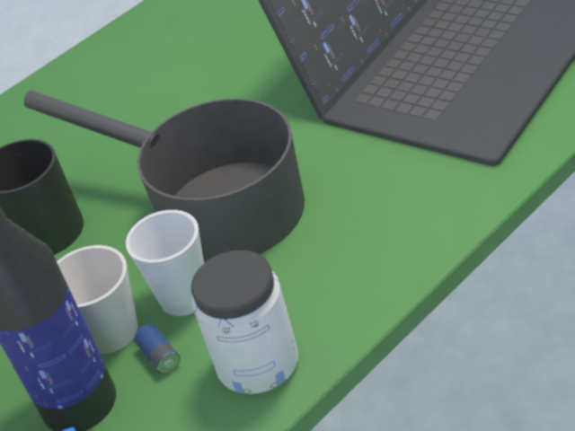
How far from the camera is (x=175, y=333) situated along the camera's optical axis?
3.615 feet

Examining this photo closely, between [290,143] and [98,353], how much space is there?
300 millimetres

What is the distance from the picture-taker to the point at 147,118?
138.8 centimetres

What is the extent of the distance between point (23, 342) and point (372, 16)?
649 millimetres

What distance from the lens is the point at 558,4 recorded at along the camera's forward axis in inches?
54.45

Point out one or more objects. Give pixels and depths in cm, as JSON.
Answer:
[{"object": "laptop", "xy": [429, 66], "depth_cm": 133.4}, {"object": "cup", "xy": [93, 282], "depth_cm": 111.6}]

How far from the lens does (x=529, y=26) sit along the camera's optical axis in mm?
1359

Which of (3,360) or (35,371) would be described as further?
(3,360)

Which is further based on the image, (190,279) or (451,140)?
(451,140)

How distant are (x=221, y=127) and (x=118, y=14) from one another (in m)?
2.005

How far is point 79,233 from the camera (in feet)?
4.077

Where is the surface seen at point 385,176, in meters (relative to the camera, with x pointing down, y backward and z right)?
(-0.044, -1.219, 0.111)

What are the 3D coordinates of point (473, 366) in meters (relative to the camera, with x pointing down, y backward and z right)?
(0.276, -1.971, 0.338)

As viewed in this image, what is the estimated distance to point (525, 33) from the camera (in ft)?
4.427

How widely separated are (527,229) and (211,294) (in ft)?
4.459

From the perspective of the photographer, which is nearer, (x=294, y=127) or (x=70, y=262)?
(x=70, y=262)

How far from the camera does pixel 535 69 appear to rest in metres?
1.291

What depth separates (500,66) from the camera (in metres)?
1.308
